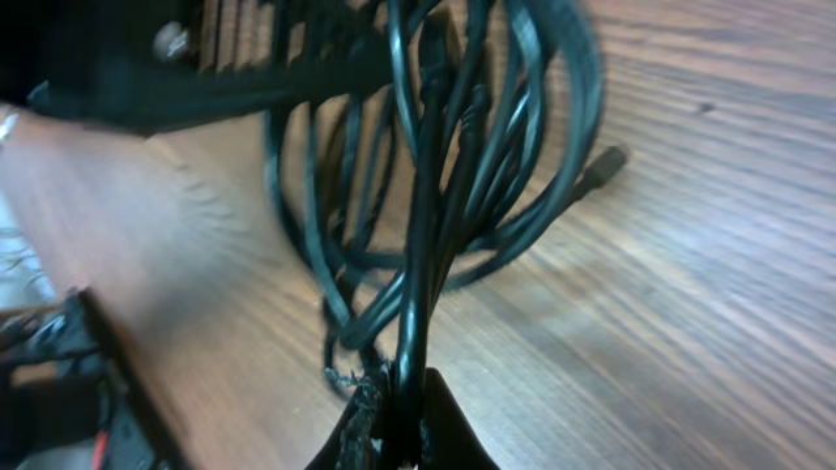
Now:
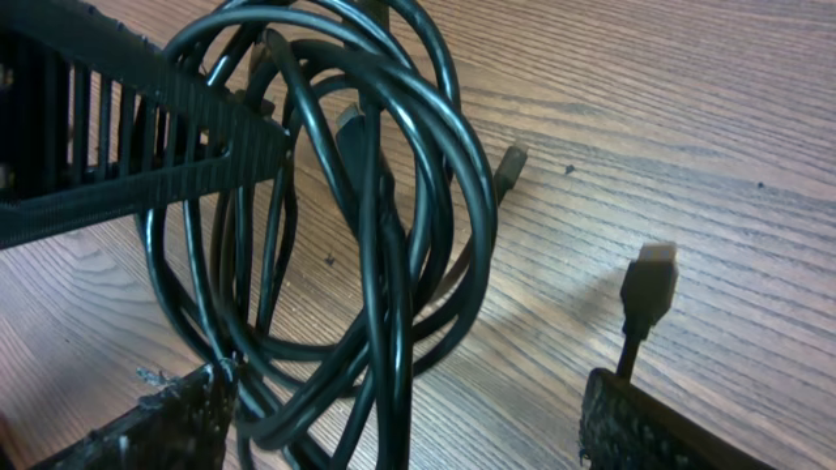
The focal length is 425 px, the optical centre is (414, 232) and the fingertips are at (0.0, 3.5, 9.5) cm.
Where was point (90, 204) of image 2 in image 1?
[240, 87]
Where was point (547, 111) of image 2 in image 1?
[684, 39]
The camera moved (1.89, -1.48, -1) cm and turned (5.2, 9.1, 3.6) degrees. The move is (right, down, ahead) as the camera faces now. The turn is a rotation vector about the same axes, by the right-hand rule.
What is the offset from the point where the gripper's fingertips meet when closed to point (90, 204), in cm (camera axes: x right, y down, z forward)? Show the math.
Match in image 1: (240, 87)
Lens distortion: small
Without the rotation = (240, 87) rotated by (-5.2, -9.1, -3.6) degrees = (153, 133)
Disparity in y = 133 - 204 = -71 px
Pixels from centre = 133 - 232 = -99 px
Depth = (focal length * move down - pixels from centre * move ahead) / disparity = (425 * (-1.48) - (-99) * (-1)) / (-71) = (-629 - 99) / (-71) = -728 / (-71) = 10.3 cm
Right of the camera = (x - centre x) * depth / focal length = (90 - 414) * 10.3 / 425 = -7.9 cm
Down from the camera = (y - centre y) * depth / focal length = (204 - 232) * 10.3 / 425 = -0.7 cm
Offset = (right, down, depth) - fingertips = (-7.9, -0.7, 10.3) - (0.0, 3.5, 9.5) = (-7.9, -4.2, 0.8) cm
Is that point where the fingertips would close? no
